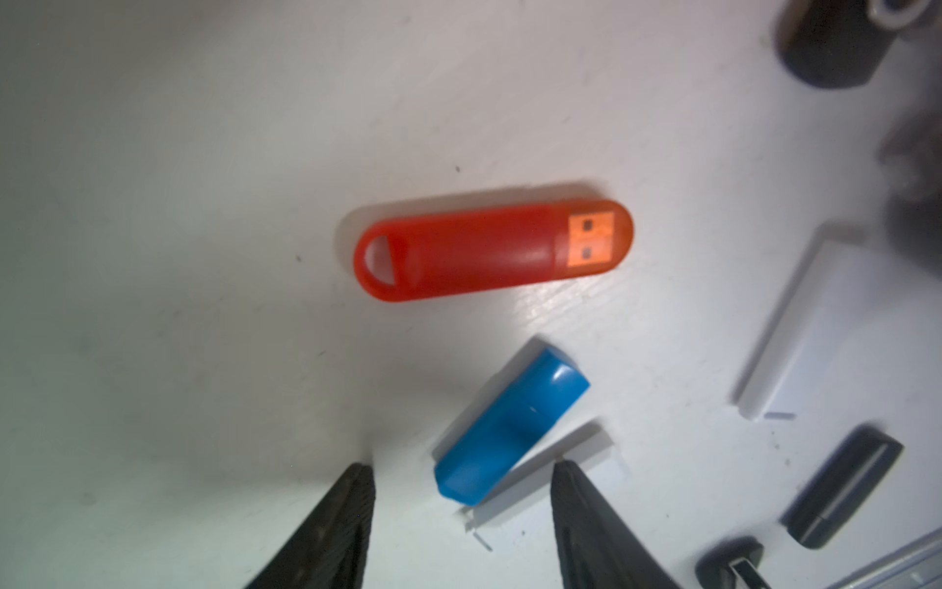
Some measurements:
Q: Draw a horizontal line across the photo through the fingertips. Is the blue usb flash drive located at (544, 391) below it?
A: no
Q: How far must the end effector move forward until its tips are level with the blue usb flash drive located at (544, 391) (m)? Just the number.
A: 0.007
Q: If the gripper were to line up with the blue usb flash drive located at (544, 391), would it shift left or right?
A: right
